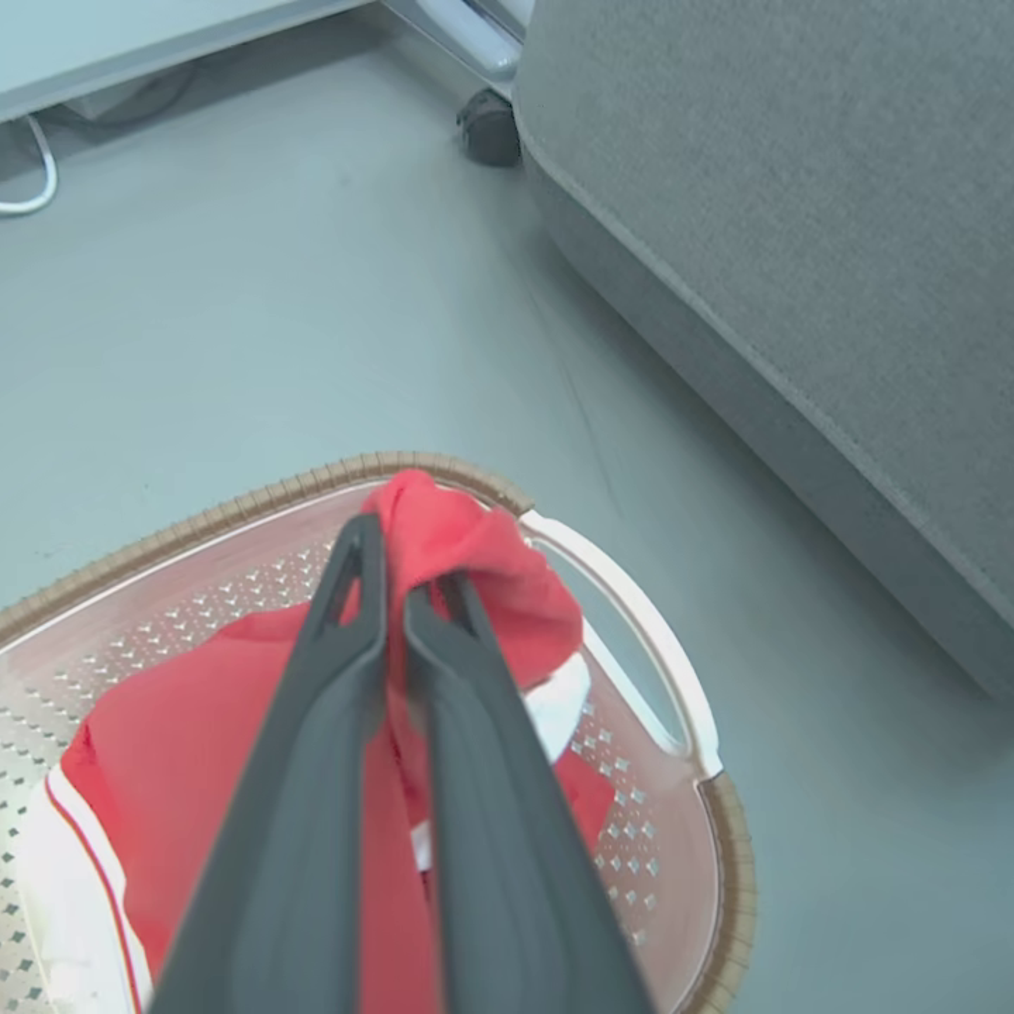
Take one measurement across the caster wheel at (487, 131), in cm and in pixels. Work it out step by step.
Real span: about 6.4 cm
Edges: (479, 91), (496, 167)
Span in pixels = sqrt((496 - 479)^2 + (167 - 91)^2) = 78 px
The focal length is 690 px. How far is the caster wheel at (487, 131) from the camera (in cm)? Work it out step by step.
Depth = focal length * real span / span in pixels = 690 * 6.4 / 78 = 56.6 cm
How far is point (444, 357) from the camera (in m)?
0.514
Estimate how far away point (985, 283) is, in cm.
26.4
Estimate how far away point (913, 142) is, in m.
0.263
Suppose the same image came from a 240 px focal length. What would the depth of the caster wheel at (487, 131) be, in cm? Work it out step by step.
Depth = focal length * real span / span in pixels = 240 * 6.4 / 78 = 19.7 cm
